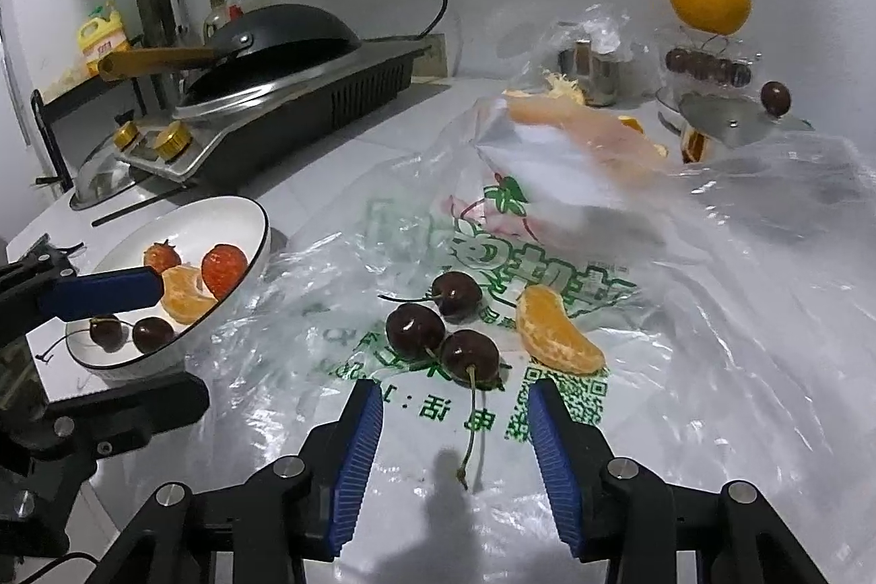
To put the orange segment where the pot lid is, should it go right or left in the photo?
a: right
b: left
a
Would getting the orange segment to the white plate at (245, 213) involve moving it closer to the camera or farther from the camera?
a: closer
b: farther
b
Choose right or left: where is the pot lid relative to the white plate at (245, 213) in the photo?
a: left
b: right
b
